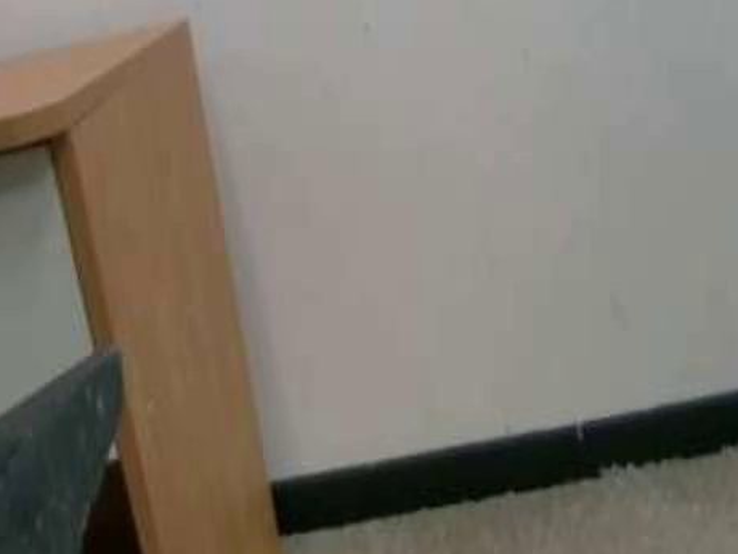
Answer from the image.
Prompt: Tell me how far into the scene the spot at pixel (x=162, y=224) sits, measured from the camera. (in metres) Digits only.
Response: 0.588

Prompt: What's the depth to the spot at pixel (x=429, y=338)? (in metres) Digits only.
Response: 0.889

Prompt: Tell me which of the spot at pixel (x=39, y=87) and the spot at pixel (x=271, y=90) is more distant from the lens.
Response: spot at pixel (x=271, y=90)

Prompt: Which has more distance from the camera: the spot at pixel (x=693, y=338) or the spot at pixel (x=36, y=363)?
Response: spot at pixel (x=693, y=338)

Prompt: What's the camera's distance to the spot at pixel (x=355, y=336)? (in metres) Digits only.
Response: 0.884

